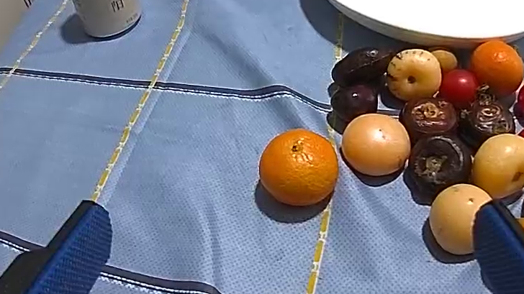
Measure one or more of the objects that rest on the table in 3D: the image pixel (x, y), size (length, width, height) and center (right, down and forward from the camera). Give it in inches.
1. pale yellow round fruit: [373, 144]; [1.6, 1.3, 1.0]; [2.8, 0.1, 10.9] in
2. red cherry tomato: [459, 87]; [1.0, 0.9, 0.8]; [5.6, -1.5, 11.8] in
3. pale yellow round fruit: [414, 75]; [1.5, 0.9, 1.3]; [4.3, -1.8, 11.9] in

